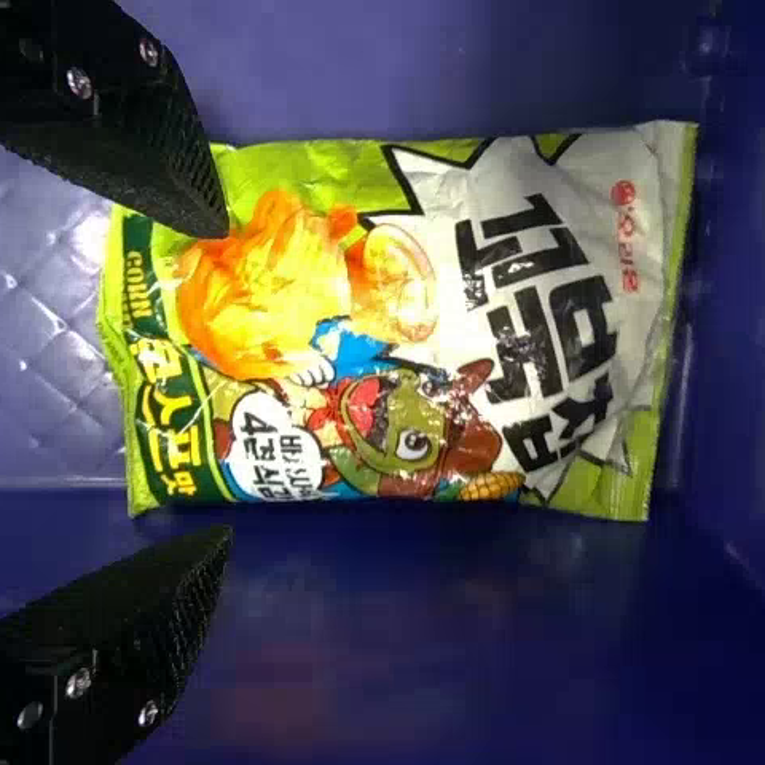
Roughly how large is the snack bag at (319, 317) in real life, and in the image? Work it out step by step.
True size ≈ 22.8 cm
Edges: (99, 315), (670, 321)
Apparent size = √((670 − 99)² + (321 − 315)²) = 571 px
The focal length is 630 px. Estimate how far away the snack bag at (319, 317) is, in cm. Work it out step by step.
Distance from the camera = focal length × true size / apparent size = 630 × 22.8 / 571 = 25.2 cm
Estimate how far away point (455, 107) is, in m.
0.265
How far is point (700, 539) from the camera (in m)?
0.271
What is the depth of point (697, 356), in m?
0.287
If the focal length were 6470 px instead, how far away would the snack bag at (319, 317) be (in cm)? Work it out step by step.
Distance from the camera = focal length × true size / apparent size = 6470 × 22.8 / 571 = 258.3 cm
